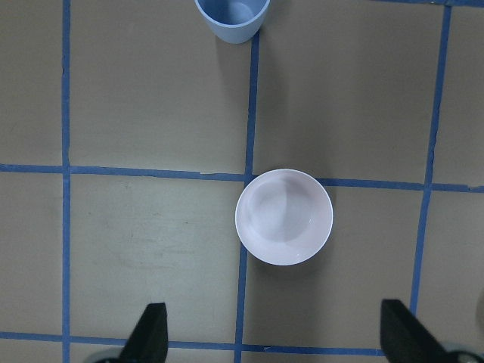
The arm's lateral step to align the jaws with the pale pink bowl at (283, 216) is 3.7 cm right.
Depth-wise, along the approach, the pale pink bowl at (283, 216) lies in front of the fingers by 30.6 cm.
